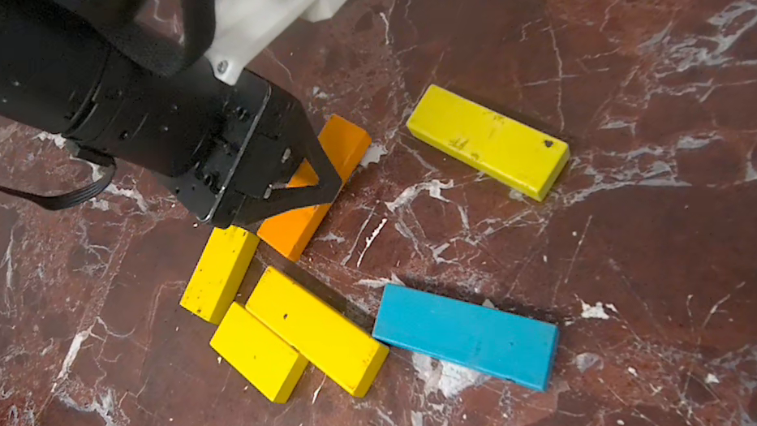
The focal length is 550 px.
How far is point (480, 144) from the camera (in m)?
0.305
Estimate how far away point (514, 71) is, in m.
0.326
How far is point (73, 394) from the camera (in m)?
0.408
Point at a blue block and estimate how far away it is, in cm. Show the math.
Position in the image: (484, 339)
Edges: (379, 312), (551, 359)
Size in the image = √((551 - 379)² + (359 - 312)²) = 178 px
Real size ≈ 8.9 cm
Depth = focal length · real size / size in the image = 550 · 8.9 / 178 = 27.5 cm
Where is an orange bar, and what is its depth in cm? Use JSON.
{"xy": [344, 139], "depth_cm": 34.7}
